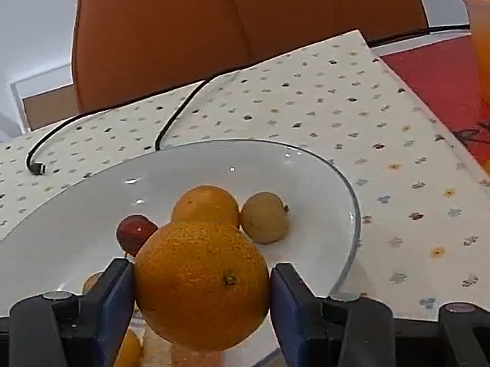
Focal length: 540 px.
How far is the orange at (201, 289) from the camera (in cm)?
13.4
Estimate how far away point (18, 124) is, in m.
1.863
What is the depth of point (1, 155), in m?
0.563
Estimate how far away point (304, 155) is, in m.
0.297
